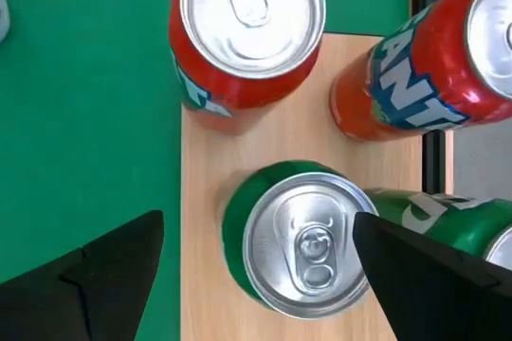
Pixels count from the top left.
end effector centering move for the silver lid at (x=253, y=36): Left: 3 millimeters, up: 63 millimeters.
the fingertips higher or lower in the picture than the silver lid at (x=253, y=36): Lower.
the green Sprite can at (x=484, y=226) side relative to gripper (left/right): Right.
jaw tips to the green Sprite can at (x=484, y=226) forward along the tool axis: 18 millimeters.
